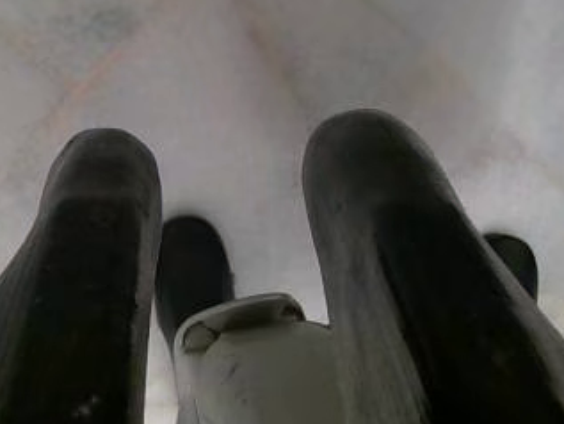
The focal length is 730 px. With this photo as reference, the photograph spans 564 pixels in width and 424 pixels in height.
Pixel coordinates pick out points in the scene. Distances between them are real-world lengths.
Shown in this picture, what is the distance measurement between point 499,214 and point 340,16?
0.773 ft

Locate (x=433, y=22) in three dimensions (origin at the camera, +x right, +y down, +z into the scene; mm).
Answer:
(144, -182, 702)

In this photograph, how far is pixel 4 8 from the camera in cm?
60.9

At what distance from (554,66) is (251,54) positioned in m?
0.303

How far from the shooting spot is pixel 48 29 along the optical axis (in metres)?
0.618

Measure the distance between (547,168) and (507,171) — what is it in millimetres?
39

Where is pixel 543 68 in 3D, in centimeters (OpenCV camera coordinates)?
(25.3, -14.1, 73.2)

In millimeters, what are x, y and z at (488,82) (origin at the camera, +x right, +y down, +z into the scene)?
(192, -123, 703)

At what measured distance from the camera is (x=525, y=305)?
2.94 inches

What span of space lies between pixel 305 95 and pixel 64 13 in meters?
0.230

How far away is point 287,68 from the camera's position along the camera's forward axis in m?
0.658

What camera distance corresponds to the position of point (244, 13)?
0.646 metres

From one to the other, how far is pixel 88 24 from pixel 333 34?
224mm

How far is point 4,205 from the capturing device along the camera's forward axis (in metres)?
0.625

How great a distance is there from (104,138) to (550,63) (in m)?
0.709

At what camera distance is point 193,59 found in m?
0.642

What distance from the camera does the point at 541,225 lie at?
719 millimetres

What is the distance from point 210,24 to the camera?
0.642 m
